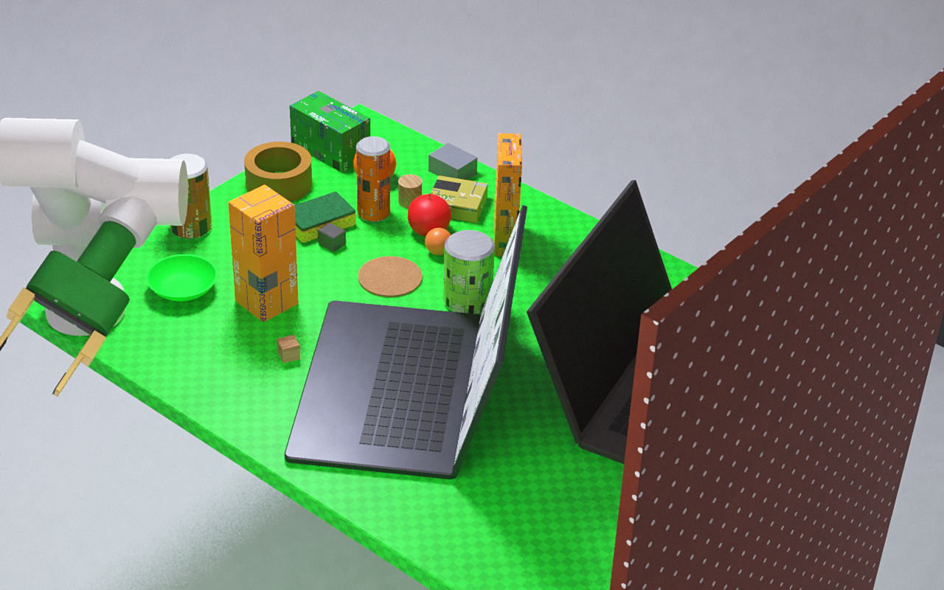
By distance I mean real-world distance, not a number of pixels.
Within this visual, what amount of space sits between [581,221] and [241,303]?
572mm

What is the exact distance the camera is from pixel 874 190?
6.593 feet

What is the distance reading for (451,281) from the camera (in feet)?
8.40

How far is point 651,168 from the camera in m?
4.16

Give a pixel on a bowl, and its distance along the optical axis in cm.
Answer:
[181,276], 263.8 cm

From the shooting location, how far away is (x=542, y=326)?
2292 mm

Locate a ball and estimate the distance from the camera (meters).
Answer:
(436,240), 2.678 meters

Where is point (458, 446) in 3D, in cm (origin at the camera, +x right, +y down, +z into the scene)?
(-1.8, 20.3, 232.3)

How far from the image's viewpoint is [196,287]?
2618mm

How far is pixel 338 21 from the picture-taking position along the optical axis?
4675 mm

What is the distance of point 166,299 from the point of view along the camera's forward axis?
260.0 cm

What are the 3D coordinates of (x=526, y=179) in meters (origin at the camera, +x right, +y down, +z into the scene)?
(0.128, -0.273, 4.107)

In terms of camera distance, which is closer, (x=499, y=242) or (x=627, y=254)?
(x=627, y=254)

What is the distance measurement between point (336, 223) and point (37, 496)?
3.014 feet

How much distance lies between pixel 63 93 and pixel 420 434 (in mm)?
2306

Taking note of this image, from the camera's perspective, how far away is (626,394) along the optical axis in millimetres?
2444

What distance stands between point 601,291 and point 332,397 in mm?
404

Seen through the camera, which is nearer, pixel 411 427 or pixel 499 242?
pixel 411 427

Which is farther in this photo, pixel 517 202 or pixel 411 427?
pixel 517 202
